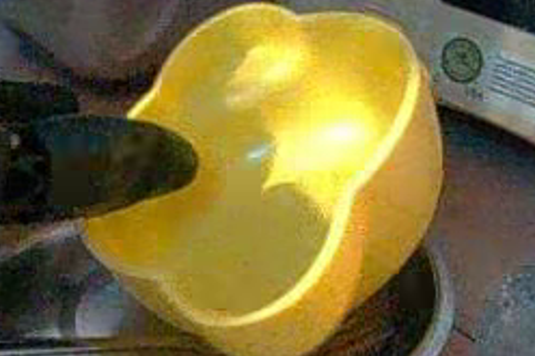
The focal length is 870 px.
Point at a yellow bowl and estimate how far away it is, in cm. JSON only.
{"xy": [303, 111], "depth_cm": 28.1}
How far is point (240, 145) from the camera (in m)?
0.29
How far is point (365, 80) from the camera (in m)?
0.26
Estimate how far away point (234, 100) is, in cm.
29.0
